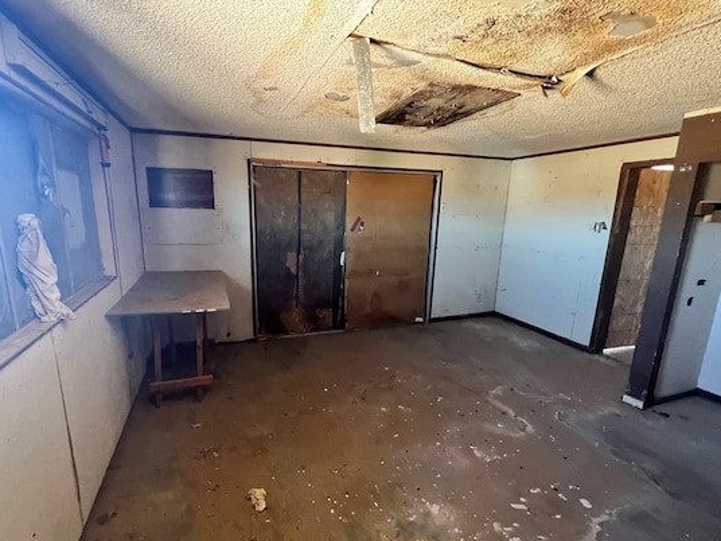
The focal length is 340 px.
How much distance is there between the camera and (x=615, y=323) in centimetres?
412

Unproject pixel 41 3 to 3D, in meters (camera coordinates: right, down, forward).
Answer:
(-1.11, -0.92, 1.15)

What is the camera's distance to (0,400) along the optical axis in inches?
40.4

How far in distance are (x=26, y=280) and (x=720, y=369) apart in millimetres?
4834

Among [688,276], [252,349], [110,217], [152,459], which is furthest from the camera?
[252,349]

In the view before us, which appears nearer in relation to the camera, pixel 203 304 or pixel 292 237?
pixel 203 304

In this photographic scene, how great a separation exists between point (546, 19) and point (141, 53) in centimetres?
170

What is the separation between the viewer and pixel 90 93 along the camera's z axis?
206 centimetres

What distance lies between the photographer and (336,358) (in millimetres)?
3606

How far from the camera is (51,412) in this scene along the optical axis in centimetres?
133

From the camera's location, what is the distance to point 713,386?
3163 mm

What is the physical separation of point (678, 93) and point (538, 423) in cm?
230

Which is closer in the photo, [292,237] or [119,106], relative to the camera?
[119,106]

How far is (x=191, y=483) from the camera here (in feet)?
6.09

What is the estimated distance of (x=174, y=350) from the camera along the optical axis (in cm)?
311

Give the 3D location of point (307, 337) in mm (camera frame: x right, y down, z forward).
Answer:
(-667, 826, 4148)

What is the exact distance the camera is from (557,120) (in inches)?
113

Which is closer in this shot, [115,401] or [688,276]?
[115,401]

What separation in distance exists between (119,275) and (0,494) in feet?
5.77

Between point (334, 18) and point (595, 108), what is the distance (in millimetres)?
2105

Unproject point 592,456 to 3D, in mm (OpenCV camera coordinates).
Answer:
(1509, 1230, 2336)

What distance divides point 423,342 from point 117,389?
311 cm

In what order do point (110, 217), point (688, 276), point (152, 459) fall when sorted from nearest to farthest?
point (152, 459)
point (110, 217)
point (688, 276)
